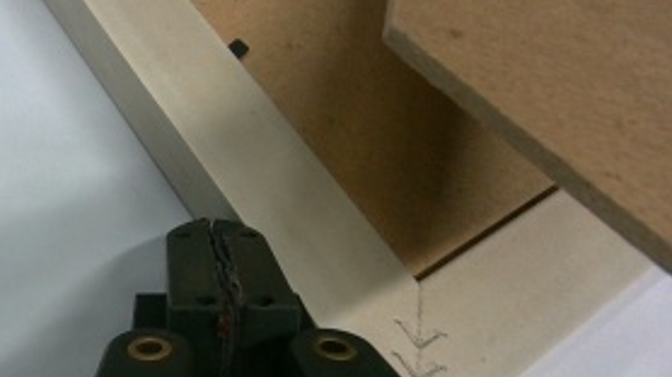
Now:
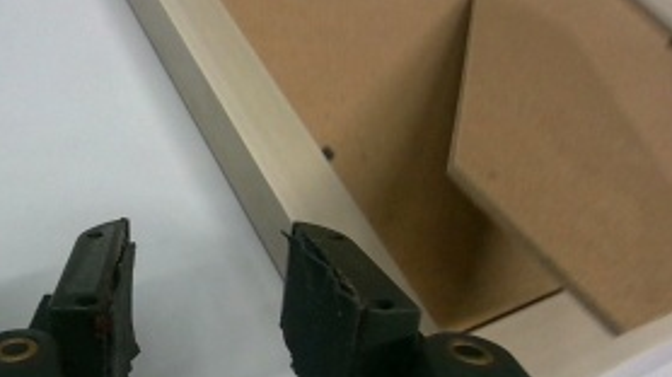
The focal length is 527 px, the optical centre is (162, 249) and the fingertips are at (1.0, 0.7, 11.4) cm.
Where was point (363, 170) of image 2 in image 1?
[289, 65]
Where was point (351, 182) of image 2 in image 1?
[273, 84]
